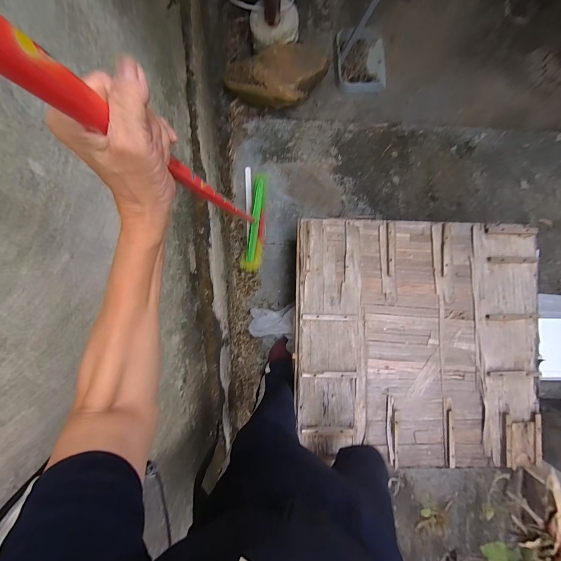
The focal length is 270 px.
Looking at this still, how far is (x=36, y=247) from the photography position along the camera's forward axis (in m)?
0.259

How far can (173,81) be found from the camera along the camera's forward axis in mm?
729

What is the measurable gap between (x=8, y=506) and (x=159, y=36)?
2.931 feet

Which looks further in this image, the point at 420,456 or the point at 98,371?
the point at 420,456

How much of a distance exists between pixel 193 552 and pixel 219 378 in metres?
0.735

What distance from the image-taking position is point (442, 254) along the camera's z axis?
0.949m

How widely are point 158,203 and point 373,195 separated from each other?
116.2cm

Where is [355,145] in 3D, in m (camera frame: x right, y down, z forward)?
(0.342, -0.619, 1.223)

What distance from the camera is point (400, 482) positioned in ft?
3.869

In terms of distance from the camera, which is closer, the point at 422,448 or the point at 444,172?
the point at 422,448

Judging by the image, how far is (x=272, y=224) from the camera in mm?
1166

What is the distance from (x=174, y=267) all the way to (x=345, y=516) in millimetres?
540

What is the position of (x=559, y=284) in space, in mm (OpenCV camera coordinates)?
(1294, 17, 1238)

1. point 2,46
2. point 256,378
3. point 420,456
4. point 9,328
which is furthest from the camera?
point 256,378

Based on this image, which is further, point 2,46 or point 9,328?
point 9,328

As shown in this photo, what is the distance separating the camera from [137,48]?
534 millimetres

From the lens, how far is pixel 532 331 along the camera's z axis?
94.7 centimetres

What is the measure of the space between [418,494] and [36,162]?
162.9cm

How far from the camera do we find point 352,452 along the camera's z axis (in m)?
0.702

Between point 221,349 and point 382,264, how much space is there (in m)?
0.651

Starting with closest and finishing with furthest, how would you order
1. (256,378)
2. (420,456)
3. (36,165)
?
1. (36,165)
2. (420,456)
3. (256,378)

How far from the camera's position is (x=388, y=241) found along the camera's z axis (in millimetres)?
942

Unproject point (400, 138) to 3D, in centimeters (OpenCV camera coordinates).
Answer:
(55.5, -65.9, 123.4)
